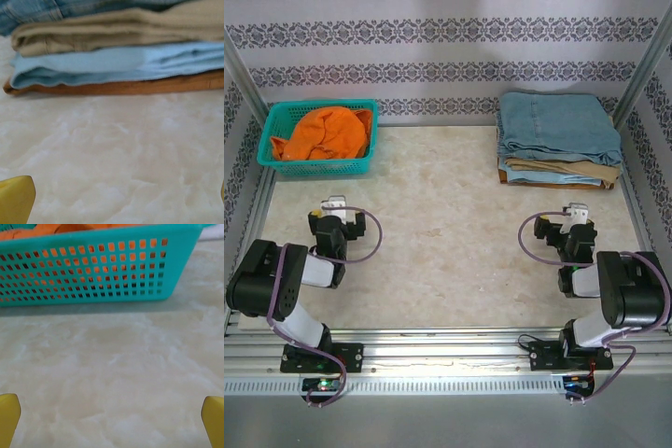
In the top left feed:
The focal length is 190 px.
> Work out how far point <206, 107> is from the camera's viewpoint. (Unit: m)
approximately 0.208 meters
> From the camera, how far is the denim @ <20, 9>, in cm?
approximately 21.3 centimeters
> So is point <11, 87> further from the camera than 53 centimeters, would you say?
no
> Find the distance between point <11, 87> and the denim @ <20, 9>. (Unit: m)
approximately 0.094 meters
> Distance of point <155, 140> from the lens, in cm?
approximately 18.6 centimeters
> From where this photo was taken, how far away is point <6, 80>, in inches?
approximately 11.5 inches
